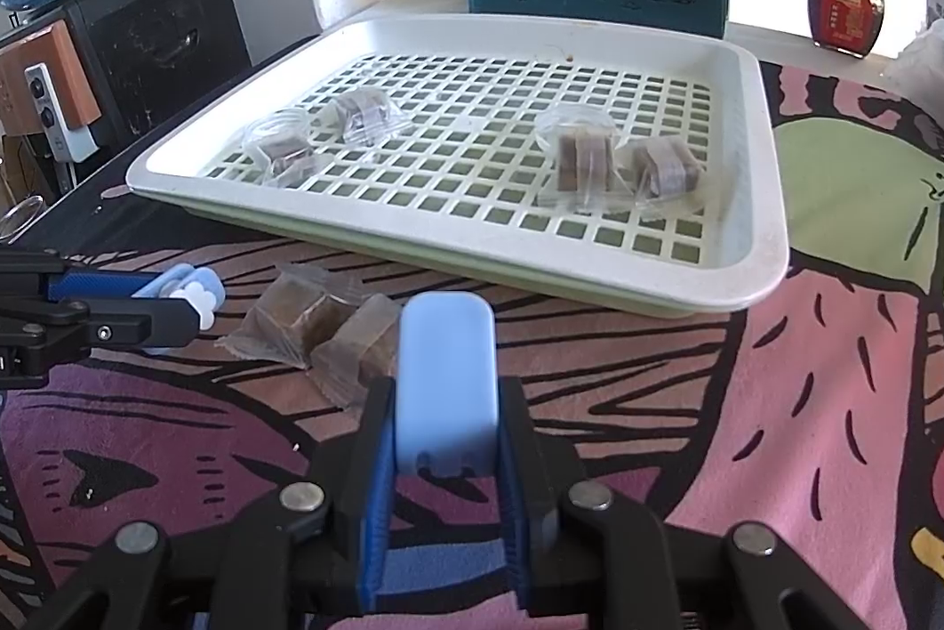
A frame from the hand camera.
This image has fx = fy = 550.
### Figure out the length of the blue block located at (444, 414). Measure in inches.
1.5 inches

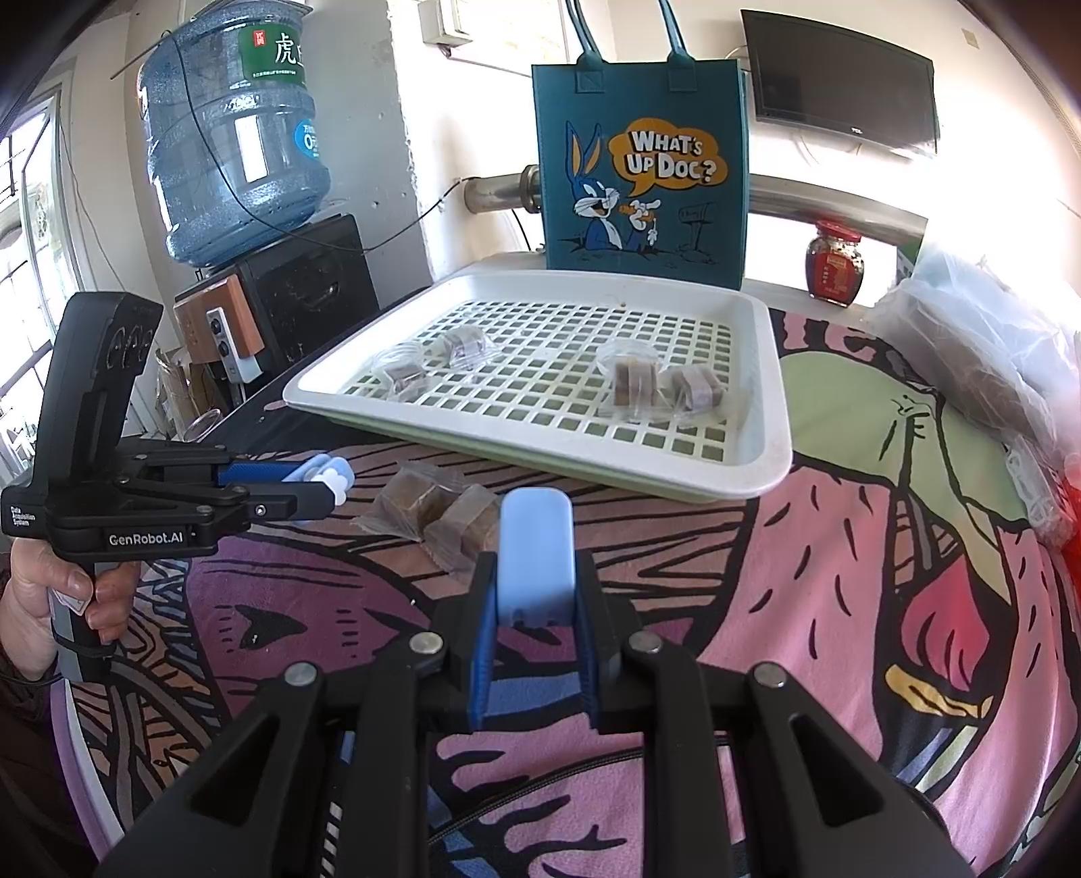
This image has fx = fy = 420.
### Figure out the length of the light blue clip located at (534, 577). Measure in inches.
1.5 inches

